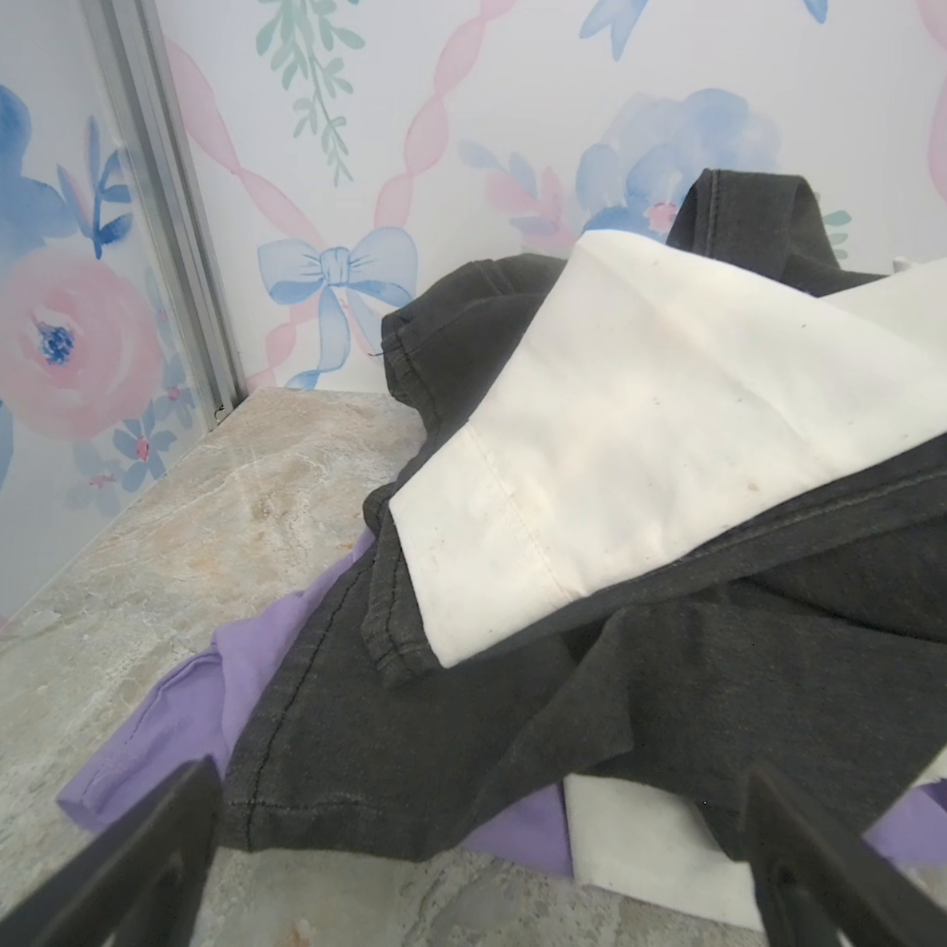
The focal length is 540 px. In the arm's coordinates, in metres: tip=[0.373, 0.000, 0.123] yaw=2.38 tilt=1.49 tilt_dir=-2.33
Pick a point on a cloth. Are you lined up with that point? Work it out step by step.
Cloth: pixel (188, 722)
Spot straight below the gripper: below the image
Error right in the image ~ -0.118 m
Error up in the image ~ 0.086 m
Image right, in the arm's axes = (cos(yaw), sin(yaw)) = (cos(2.38), sin(2.38)) = (-0.724, 0.690)
Image up, in the arm's axes = (-sin(yaw), cos(yaw)) = (-0.690, -0.724)
Move = error right * image right + error up * image up = -0.118 * (-0.724, 0.690) + 0.086 * (-0.690, -0.724) = (0.026, -0.144) m
Goal = tip + move = (0.373, 0.000) + (0.026, -0.144) = (0.399, -0.144) m
Distance to move = sqrt(0.026**2 + (-0.144)**2) = 0.146 m
Lined up (within 0.02 m)? 0.146 >= 0.02, so no
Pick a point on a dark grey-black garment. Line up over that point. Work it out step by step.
Dark grey-black garment: pixel (821, 642)
Spot straight below the gripper: below the image
Error right in the image ~ 0.107 m
Error up in the image ~ 0.062 m
Image right, in the arm's axes = (cos(yaw), sin(yaw)) = (cos(2.38), sin(2.38)) = (-0.724, 0.690)
Image up, in the arm's axes = (-sin(yaw), cos(yaw)) = (-0.690, -0.724)
Move = error right * image right + error up * image up = 0.107 * (-0.724, 0.690) + 0.062 * (-0.690, -0.724) = (-0.120, 0.029) m
Goal = tip + move = (0.373, 0.000) + (-0.120, 0.029) = (0.253, 0.029) m
Distance to move = sqrt((-0.120)**2 + 0.029**2) = 0.123 m
Already lined up (within 0.02 m)? 0.123 >= 0.02, so no
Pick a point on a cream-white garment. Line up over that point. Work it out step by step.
Cream-white garment: pixel (683, 379)
Spot straight below the gripper: below the image
Error right in the image ~ 0.077 m
Error up in the image ~ 0.127 m
Image right, in the arm's axes = (cos(yaw), sin(yaw)) = (cos(2.38), sin(2.38)) = (-0.724, 0.690)
Image up, in the arm's axes = (-sin(yaw), cos(yaw)) = (-0.690, -0.724)
Move = error right * image right + error up * image up = 0.077 * (-0.724, 0.690) + 0.127 * (-0.690, -0.724) = (-0.143, -0.039) m
Goal = tip + move = (0.373, 0.000) + (-0.143, -0.039) = (0.230, -0.039) m
Distance to move = sqrt((-0.143)**2 + (-0.039)**2) = 0.148 m
Already lined up (within 0.02 m)? 0.148 >= 0.02, so no
